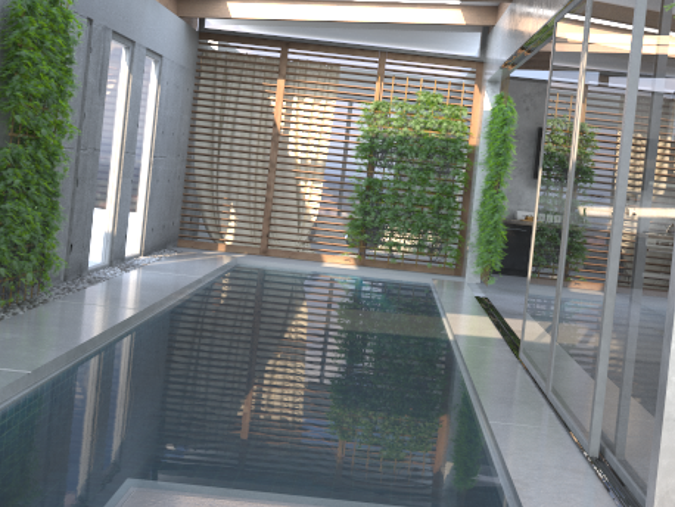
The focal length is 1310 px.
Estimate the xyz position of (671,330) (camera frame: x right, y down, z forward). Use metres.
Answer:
(1.33, 0.31, 5.15)

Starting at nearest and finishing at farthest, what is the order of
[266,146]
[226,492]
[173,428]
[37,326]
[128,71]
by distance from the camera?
[226,492] < [173,428] < [37,326] < [128,71] < [266,146]

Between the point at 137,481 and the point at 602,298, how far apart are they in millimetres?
2646

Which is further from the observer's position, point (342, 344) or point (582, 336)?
point (342, 344)

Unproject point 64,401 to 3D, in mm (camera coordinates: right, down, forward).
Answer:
(-1483, 801, 7245)

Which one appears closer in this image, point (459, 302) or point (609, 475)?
point (609, 475)

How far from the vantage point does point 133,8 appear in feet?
45.9

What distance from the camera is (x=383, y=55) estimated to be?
18539 mm

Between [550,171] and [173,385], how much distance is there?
10.9 ft

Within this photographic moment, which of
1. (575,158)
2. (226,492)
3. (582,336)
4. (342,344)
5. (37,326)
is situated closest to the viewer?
(226,492)

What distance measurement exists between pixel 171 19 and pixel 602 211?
402 inches

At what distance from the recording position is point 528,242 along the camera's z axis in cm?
1969

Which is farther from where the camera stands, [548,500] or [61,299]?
[61,299]

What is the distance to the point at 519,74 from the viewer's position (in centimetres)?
2017

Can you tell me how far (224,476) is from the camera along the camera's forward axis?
591 cm

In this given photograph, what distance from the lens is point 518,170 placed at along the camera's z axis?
20.2 meters

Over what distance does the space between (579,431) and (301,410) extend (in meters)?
1.61

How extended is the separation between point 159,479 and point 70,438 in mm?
810

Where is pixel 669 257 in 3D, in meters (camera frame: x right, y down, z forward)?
(1.47, 0.02, 5.72)

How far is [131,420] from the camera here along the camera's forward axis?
6.91 meters

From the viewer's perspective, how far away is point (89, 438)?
641cm

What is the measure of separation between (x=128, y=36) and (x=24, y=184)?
457cm

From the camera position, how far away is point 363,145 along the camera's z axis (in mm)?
18371
